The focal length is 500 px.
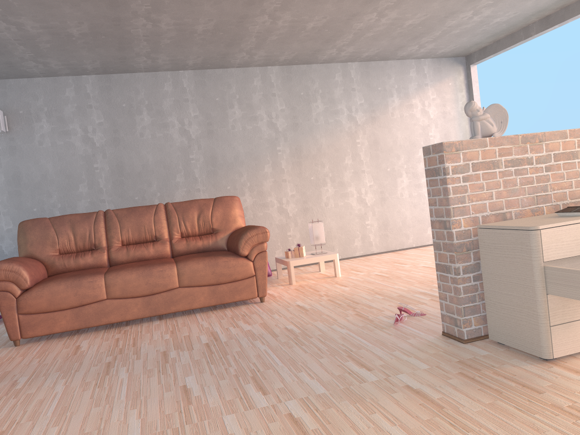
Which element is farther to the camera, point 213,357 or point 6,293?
point 6,293

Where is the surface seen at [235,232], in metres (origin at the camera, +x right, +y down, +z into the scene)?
(-0.51, 0.14, 4.70)

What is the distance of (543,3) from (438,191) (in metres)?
3.50

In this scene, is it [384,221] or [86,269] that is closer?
[86,269]

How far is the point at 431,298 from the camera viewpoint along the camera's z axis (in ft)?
12.2

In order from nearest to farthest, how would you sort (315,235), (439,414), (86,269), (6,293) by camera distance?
(439,414) < (6,293) < (86,269) < (315,235)

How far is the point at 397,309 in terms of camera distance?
3.51 meters

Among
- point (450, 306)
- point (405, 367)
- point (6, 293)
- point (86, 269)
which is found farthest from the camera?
point (86, 269)

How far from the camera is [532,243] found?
2218mm

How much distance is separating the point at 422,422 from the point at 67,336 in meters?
3.07

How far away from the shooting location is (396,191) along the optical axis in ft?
21.5

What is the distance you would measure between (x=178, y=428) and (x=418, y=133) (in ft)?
17.9

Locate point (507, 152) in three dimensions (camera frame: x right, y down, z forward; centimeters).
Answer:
(116, -35, 269)

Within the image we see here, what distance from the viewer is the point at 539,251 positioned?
2205 mm

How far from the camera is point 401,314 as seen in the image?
3242 mm

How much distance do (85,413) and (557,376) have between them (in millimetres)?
2069

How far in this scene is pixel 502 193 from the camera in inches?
106

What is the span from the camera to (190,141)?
583 cm

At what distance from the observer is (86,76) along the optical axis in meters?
5.52

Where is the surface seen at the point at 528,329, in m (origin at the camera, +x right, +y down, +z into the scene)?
(1.10, 0.51, 2.31)

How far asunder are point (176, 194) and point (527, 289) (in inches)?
169

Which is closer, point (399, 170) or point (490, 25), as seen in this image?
point (490, 25)

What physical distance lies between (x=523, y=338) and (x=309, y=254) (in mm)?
3172
